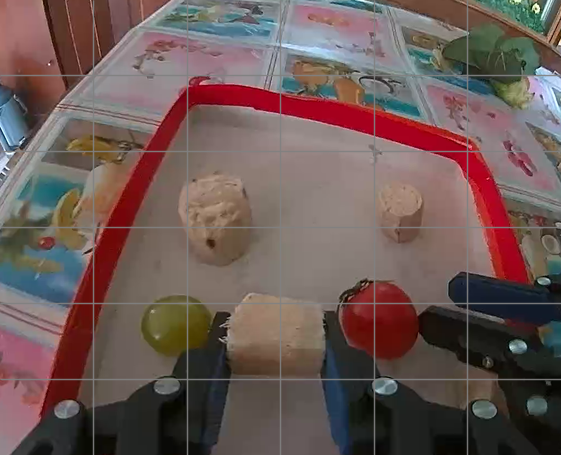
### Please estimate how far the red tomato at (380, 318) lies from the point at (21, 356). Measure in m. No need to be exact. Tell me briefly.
Somewhere around 0.16 metres.

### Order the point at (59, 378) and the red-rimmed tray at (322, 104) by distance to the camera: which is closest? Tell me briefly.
The point at (59, 378) sits closer.

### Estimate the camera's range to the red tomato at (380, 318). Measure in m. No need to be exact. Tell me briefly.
Around 0.12 metres.

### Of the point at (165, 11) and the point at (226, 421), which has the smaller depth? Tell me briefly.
The point at (226, 421).

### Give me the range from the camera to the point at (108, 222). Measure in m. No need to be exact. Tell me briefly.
0.13 metres or so.

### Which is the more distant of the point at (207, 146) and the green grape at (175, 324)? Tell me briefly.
I'd go with the point at (207, 146).

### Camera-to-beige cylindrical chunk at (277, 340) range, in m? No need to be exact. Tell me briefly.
I'd estimate 0.10 metres.

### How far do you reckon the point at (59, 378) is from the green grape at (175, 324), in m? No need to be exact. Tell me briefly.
Roughly 0.05 metres.

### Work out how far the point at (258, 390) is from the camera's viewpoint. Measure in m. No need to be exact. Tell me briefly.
Roughly 0.12 metres from the viewpoint.

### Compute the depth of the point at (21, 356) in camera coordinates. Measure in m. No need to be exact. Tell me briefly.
Around 0.11 metres.

